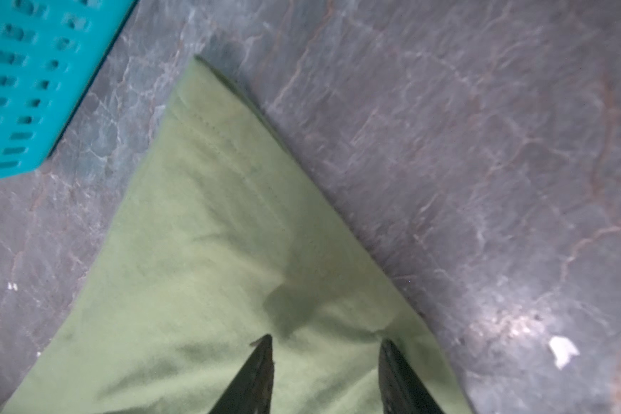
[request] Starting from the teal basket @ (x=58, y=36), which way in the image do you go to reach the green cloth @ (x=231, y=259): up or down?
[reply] Down
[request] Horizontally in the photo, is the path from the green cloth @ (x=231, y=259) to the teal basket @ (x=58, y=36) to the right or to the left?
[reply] Left
